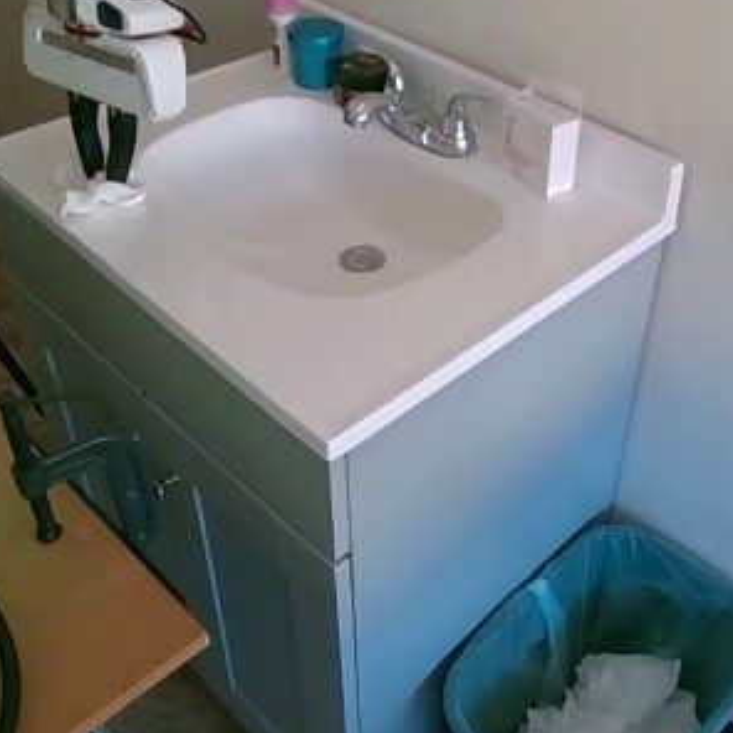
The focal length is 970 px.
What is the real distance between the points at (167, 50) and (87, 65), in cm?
9.4
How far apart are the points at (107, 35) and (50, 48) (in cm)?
10.7
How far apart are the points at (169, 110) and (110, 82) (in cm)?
6.6
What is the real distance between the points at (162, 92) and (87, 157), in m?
0.154
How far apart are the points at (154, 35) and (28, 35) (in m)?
0.168
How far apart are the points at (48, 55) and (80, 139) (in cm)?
8.7
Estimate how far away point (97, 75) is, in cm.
92.9
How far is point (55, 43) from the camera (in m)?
0.953
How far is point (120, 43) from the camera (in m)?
0.882
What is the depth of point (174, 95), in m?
0.911
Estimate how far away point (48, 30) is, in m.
0.954
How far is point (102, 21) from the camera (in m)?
0.876
